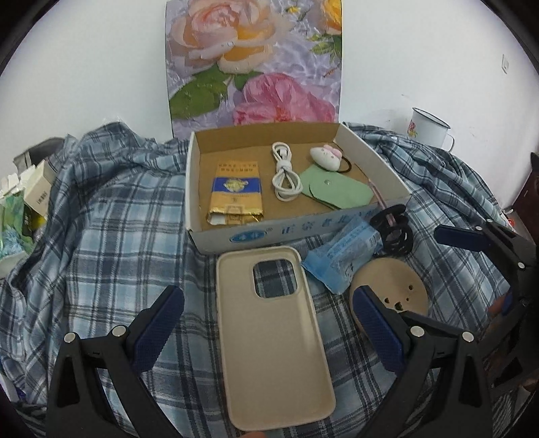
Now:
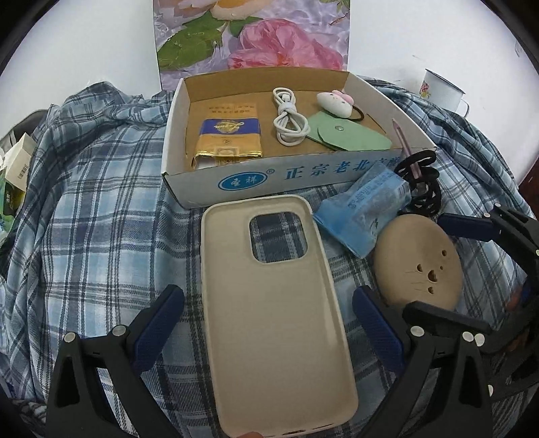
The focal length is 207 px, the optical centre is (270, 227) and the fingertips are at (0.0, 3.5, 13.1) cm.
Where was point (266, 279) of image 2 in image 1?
[265, 309]
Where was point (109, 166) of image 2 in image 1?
[131, 209]
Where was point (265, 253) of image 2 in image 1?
[265, 291]
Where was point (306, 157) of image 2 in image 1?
[296, 219]
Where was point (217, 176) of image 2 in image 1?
[228, 233]
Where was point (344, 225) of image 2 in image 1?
[324, 270]
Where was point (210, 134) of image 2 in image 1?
[220, 192]
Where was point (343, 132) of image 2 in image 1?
[331, 186]
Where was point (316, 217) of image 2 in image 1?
[303, 264]
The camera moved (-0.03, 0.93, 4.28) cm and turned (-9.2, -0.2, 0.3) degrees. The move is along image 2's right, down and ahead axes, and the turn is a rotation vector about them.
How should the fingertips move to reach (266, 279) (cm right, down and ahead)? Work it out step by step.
Same point in image 1: (265, 309)
Lens distortion: small
Without the rotation = (265, 309) rotated by (9.2, 0.2, -0.3) degrees = (266, 273)
Parallax in y = 273 − 279 = -6 px, too small to triangulate
Depth ≈ 11.7 cm
Right of the camera = (x − centre x) × depth / focal length = (266 − 270) × 11.7 / 207 = -0.2 cm
Down from the camera = (y − centre y) × depth / focal length = (279 − 227) × 11.7 / 207 = 2.9 cm
From the fingertips = (right, down, depth) − fingertips = (-0.2, 2.9, 11.7) − (0.0, 3.5, 13.1) = (-0.2, -0.6, -1.4) cm
Between the fingers? yes
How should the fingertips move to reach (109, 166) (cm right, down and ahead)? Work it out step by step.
Same point in image 1: (131, 209)
Lens distortion: too large to triangulate
Depth ≈ 16.1 cm
Right of the camera ≈ -16.8 cm
Down from the camera ≈ -6.4 cm
From the fingertips = (right, down, depth) − fingertips = (-16.8, -6.4, 16.1) − (0.0, 3.5, 13.1) = (-16.8, -9.9, 3.0) cm
Between the fingers? no
